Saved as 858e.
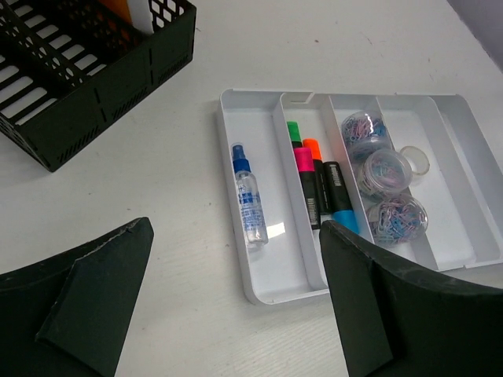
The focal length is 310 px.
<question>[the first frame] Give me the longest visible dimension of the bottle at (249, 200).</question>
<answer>0.130 meters</answer>
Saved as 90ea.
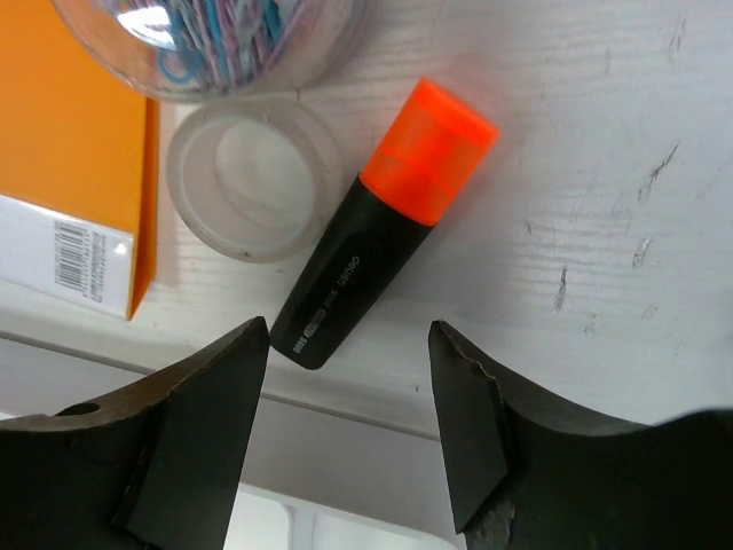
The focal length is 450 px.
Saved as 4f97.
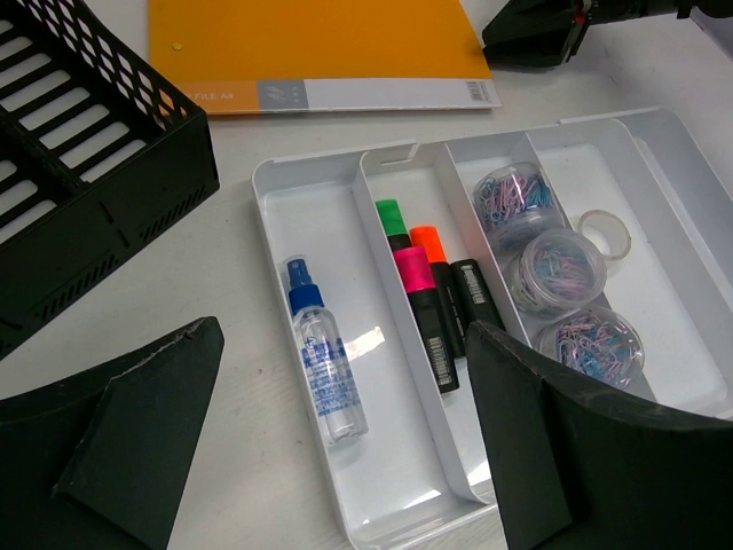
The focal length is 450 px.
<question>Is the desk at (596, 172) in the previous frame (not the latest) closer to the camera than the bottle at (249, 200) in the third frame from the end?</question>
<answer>yes</answer>
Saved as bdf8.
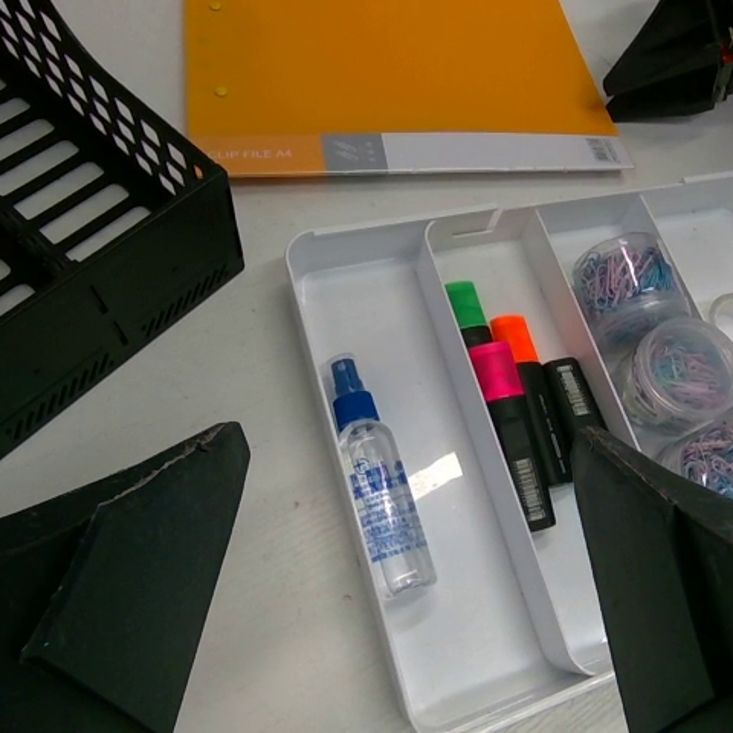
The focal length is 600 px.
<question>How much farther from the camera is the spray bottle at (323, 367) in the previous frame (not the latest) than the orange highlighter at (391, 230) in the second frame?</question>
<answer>0.162 meters</answer>
